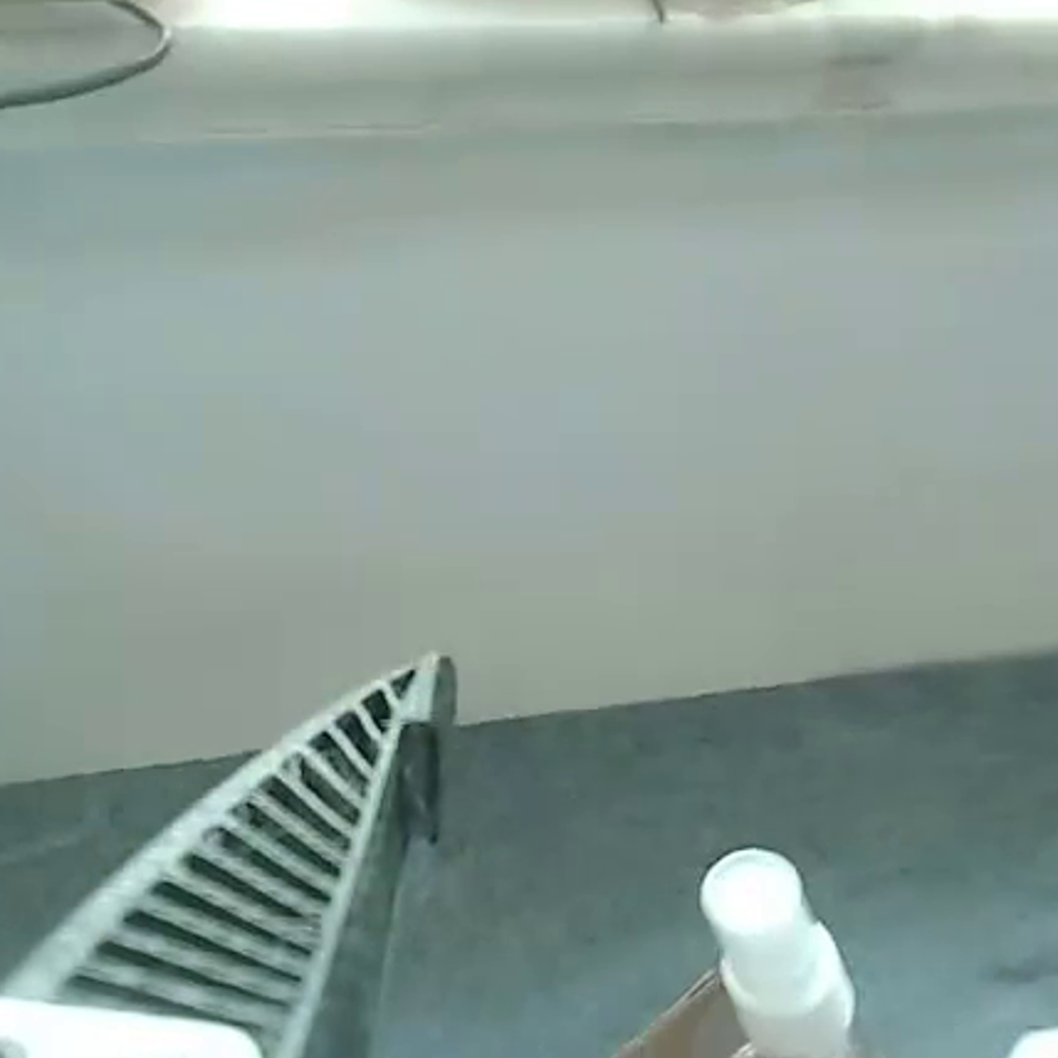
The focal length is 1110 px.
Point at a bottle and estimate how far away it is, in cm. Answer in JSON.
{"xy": [784, 977], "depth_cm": 19.9}
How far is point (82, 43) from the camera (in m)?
0.272
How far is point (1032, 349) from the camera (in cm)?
37.5
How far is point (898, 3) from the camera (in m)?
0.295
